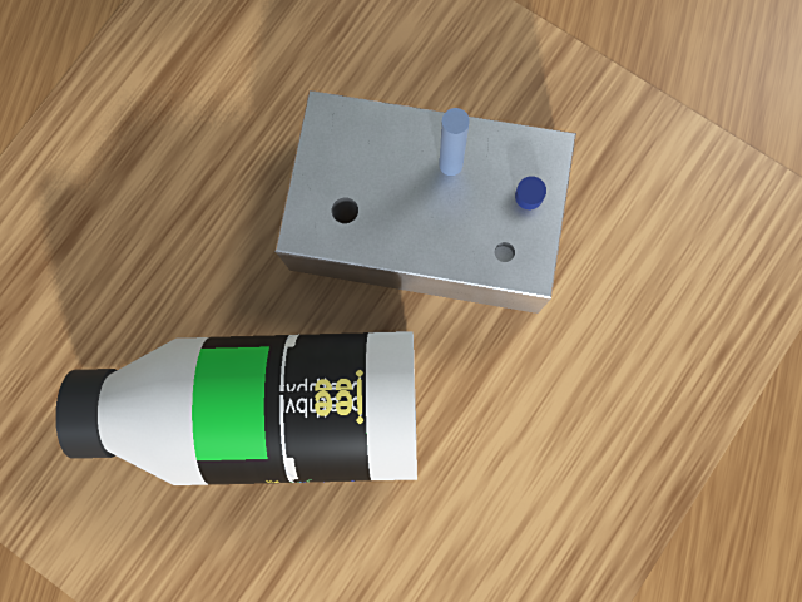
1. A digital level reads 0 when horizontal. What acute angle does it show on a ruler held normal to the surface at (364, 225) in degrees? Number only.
90
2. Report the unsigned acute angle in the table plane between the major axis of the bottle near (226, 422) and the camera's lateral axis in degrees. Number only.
1
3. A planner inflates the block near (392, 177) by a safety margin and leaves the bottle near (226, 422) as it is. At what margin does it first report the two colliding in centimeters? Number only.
2
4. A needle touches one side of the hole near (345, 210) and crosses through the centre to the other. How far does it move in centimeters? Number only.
1
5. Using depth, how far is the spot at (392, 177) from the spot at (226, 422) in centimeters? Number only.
10
